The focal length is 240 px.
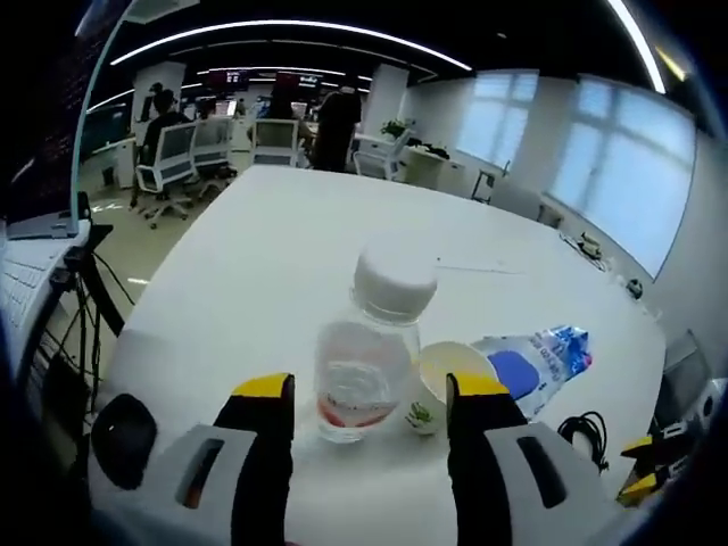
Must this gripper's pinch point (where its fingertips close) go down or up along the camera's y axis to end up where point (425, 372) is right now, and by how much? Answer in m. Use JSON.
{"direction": "down", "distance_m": 0.024}

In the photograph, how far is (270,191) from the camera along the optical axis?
584 mm

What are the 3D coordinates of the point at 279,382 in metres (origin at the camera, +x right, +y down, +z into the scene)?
(-0.040, 0.049, 0.091)

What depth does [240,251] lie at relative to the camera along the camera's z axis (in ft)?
1.142

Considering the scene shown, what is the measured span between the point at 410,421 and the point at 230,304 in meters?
0.241

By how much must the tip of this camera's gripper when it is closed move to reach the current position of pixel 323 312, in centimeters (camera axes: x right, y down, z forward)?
(-5.6, 0.0, 16.7)

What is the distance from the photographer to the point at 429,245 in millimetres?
517

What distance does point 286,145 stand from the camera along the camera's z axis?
194.7cm

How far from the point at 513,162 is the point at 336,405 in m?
3.561

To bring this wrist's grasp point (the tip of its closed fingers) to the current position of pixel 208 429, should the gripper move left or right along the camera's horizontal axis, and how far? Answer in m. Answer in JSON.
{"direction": "left", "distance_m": 0.052}

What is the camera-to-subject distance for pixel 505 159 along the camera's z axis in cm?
276.8

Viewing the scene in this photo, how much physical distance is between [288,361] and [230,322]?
0.086 metres

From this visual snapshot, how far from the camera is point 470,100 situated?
3.358 m

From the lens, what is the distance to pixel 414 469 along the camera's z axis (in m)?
0.155

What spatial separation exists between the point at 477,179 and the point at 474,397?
3.746m

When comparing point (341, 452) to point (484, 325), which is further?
point (484, 325)

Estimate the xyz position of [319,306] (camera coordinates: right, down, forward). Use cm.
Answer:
(-6.6, 4.4, 29.6)

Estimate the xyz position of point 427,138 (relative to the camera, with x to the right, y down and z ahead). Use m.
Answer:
(1.249, -2.972, 4.689)

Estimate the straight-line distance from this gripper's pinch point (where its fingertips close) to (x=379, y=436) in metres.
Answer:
0.112

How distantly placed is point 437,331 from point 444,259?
20.7cm

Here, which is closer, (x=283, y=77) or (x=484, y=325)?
(x=484, y=325)

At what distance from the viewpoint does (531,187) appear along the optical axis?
2.388 metres

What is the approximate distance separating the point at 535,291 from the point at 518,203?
1198 millimetres

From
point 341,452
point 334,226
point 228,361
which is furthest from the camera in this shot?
point 334,226

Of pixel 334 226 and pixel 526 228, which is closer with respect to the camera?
pixel 334 226

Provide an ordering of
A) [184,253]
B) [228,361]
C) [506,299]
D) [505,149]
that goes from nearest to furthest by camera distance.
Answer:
[228,361], [184,253], [506,299], [505,149]

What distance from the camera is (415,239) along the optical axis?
52.2 cm
